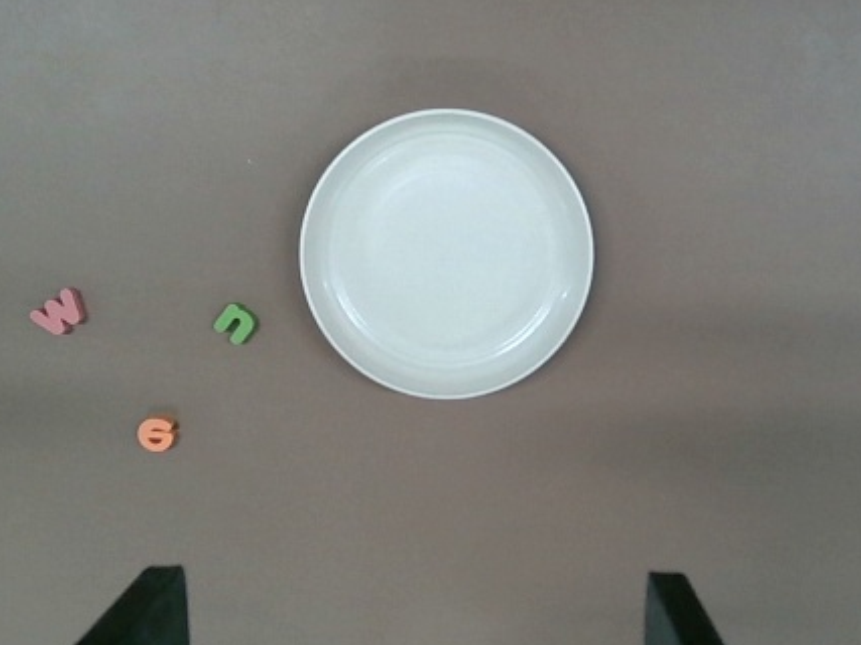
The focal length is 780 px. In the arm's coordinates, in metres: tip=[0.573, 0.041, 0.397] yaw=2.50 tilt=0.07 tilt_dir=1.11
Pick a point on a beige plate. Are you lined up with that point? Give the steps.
Beige plate: pixel (446, 254)
Where the gripper would land: (447, 288)
Error right in the image ≈ 0.000 m
Error up in the image ≈ 0.025 m
Image right, in the arm's axes = (cos(yaw), sin(yaw)) = (cos(2.50), sin(2.50)) = (-0.801, 0.598)
Image up, in the arm's axes = (-sin(yaw), cos(yaw)) = (-0.598, -0.801)
Move = error right × image right + error up × image up = 0.000 × (-0.801, 0.598) + 0.025 × (-0.598, -0.801) = (-0.015, -0.020) m
Target = tip + move = (0.573, 0.041) + (-0.015, -0.020) = (0.558, 0.021) m
Length of the move = √((-0.015)² + (-0.020)²) = 0.025 m
Lined up (within 0.02 m)? 0.025 ≥ 0.02, so no
